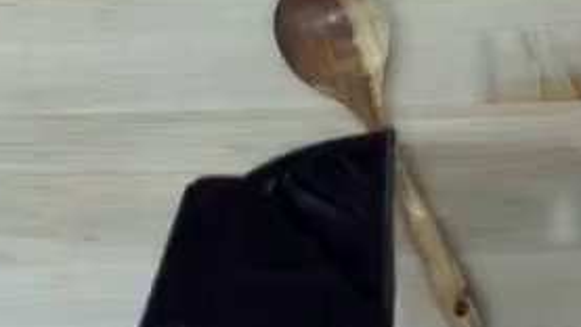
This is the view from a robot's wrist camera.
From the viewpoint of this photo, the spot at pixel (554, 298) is 17.7 in away.
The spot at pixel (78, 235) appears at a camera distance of 19.6 in.
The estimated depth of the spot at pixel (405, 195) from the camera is 18.1 in.
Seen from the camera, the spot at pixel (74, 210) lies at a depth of 19.6 in.
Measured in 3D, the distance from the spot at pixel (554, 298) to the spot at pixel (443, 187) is 3.7 in.
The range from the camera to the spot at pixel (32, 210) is 19.8 in.
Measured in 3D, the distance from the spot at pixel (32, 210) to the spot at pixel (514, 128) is 11.9 in.
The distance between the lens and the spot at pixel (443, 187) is 18.2 in.
